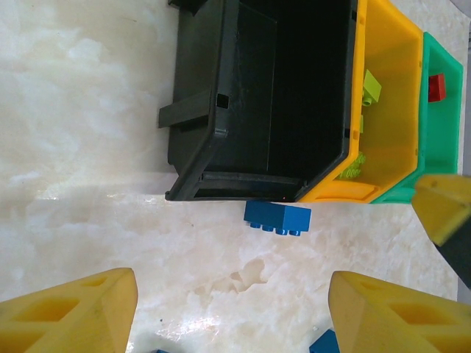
how far left-right is the green bin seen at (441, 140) relative to the hand
A rough figure will do. Write numbers in words.
Right two hundred sixty-eight millimetres.
What side-to-side motion aligns the claw with the red lego? A rough figure will do. Write numbers in words.
Right two hundred fifty millimetres.
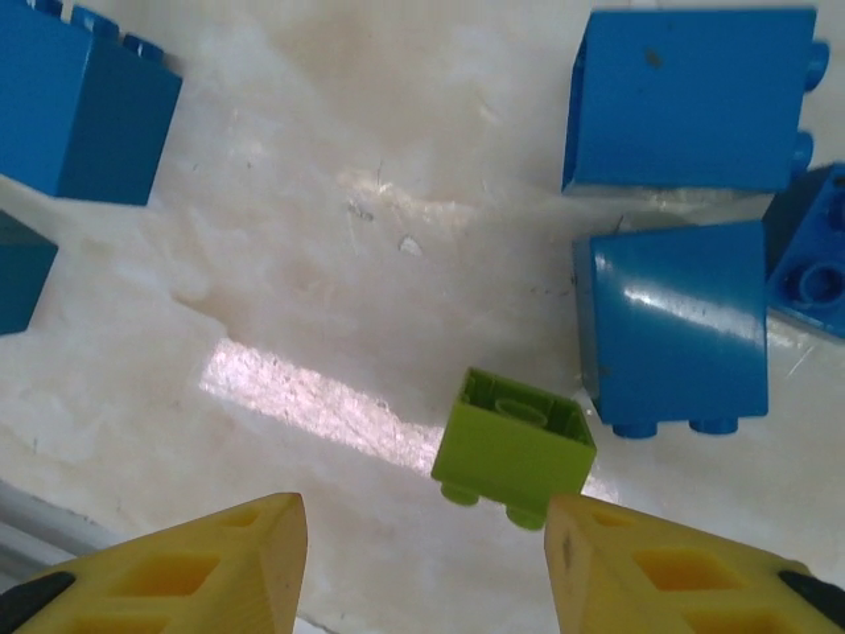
how far left-right is the small lime brick relative to the hand
A rough figure will do. Write numbers in words.
Right nineteen millimetres.
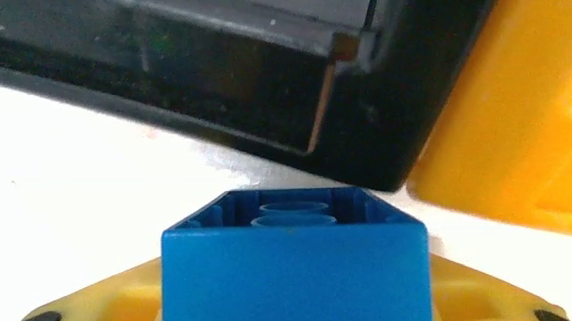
how far left-right is the black open-top plastic bin seen at (209, 45) relative to the hand
A rough figure will do. Write numbers in words.
Left eleven millimetres.
